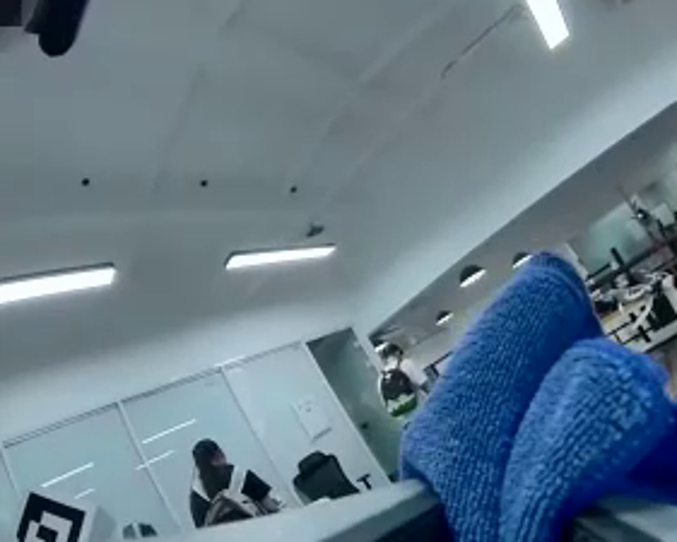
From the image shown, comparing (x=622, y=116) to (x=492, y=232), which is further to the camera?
(x=492, y=232)

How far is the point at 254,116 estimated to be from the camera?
324.4 centimetres

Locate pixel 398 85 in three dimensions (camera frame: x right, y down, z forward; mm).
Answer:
(481, -1830, 3449)

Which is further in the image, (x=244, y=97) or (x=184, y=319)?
(x=184, y=319)

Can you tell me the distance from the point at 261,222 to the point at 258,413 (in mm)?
2027

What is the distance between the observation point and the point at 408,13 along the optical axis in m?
2.732

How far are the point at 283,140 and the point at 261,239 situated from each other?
1.385 meters

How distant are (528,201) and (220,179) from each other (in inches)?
125.00

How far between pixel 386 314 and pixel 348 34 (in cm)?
346.3

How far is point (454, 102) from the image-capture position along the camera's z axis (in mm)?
3805

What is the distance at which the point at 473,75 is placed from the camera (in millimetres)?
3499

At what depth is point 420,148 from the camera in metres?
4.454

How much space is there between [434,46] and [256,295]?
3.396 m

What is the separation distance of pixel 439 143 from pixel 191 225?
2881 mm

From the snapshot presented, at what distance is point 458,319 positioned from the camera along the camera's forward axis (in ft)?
17.948

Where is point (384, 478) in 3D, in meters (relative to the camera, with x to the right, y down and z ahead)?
(0.390, 2.432, 3.994)

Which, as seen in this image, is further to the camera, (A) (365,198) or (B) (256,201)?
(A) (365,198)

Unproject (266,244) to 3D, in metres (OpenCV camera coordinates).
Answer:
(-0.880, -0.320, 4.736)

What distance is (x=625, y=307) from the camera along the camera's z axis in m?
2.151

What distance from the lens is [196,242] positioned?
412.7 centimetres

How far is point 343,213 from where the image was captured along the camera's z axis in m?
5.196
